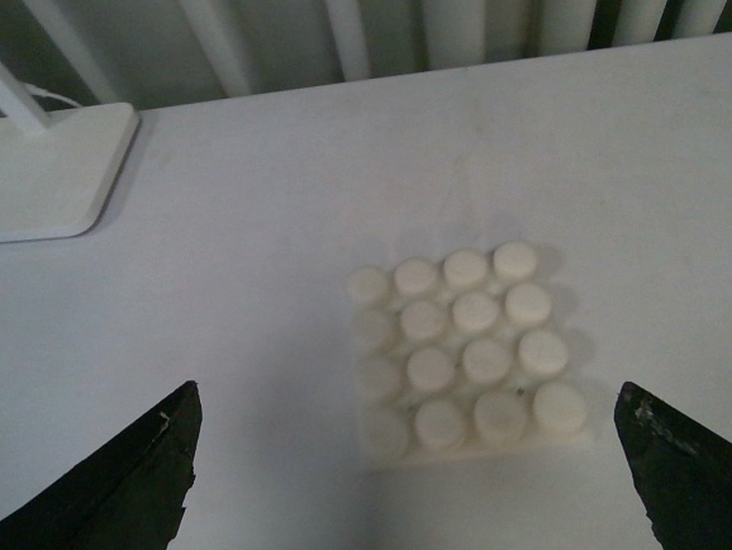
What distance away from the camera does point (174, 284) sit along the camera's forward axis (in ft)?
1.173

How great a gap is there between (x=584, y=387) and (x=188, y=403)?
0.767ft

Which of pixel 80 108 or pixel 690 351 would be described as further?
pixel 80 108

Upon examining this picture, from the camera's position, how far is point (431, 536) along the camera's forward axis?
0.783 feet

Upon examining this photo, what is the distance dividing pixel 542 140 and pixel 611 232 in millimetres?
97

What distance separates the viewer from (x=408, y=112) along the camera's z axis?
0.428 metres

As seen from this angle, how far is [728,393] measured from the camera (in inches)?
9.97

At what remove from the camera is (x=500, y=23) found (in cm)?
43.8

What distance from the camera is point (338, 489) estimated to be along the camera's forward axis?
0.258 metres

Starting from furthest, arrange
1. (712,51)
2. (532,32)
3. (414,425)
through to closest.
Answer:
1. (532,32)
2. (712,51)
3. (414,425)

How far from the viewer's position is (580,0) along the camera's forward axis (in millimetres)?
407

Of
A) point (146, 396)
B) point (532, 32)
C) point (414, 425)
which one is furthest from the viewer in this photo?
point (532, 32)

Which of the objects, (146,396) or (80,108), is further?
(80,108)

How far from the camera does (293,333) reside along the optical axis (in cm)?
31.7

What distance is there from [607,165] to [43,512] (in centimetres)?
37.4

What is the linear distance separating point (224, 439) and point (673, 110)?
1.262 ft

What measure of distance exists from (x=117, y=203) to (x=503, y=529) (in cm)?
37.9

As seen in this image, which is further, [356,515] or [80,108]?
[80,108]

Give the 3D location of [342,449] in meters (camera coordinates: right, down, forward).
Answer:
(-0.013, 0.094, 0.269)

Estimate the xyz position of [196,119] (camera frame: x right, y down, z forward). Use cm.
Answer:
(-16.0, -14.7, 47.5)

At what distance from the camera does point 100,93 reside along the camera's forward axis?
527 millimetres

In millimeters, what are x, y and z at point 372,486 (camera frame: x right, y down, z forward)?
(3, 108, 256)

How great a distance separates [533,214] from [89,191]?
34.8 centimetres
